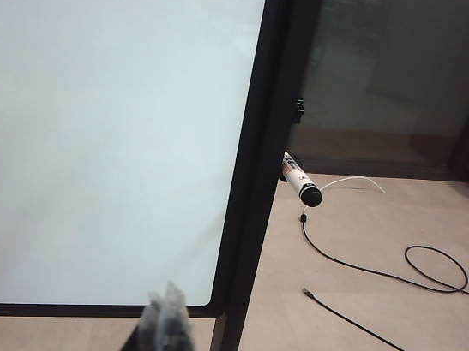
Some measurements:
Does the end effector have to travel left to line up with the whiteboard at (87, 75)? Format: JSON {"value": true}
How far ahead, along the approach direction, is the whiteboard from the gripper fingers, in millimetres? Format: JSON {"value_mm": 212}
